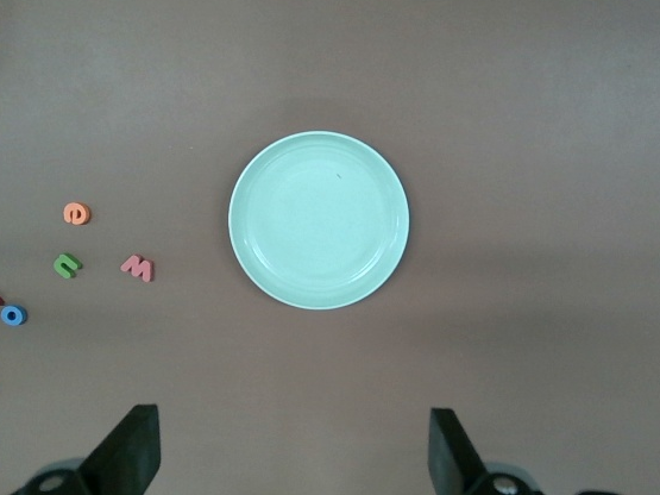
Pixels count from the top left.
Prompt: The surface at (228, 158) or the surface at (448, 439), farther from camera?
Response: surface at (228, 158)

